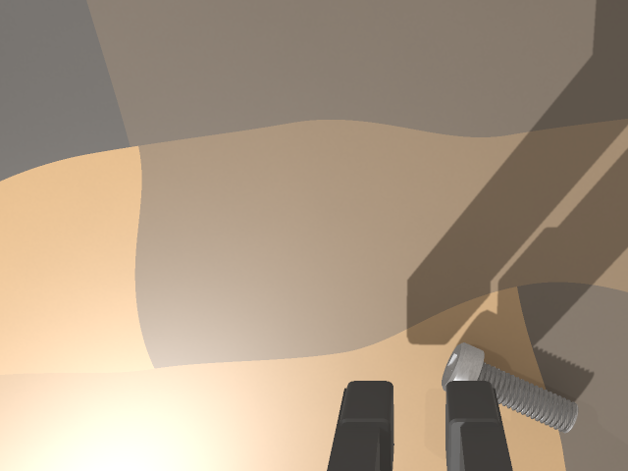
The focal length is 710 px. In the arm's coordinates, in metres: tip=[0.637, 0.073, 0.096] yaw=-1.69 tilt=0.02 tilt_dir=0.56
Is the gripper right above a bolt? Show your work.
Bolt: pixel (511, 389)
Spot straight below the gripper: (420, 373)
Offset right in the image ≈ 0.022 m
Offset up in the image ≈ 0.001 m
Image right, in the arm's axes = (cos(yaw), sin(yaw)) = (cos(-1.69), sin(-1.69)) = (-0.119, -0.993)
Image up, in the arm's axes = (-sin(yaw), cos(yaw)) = (0.993, -0.119)
Move = offset right × image right + offset up × image up = 0.022 × (-0.119, -0.993) + 0.001 × (0.993, -0.119) = (-0.002, -0.022) m
New position = tip + move = (0.637, 0.073) + (-0.002, -0.022) = (0.635, 0.051) m
Distance to move = √((-0.002)² + (-0.022)²) = 0.022 m
Lined up (within 0.02 m)? 0.022 ≥ 0.02, so no
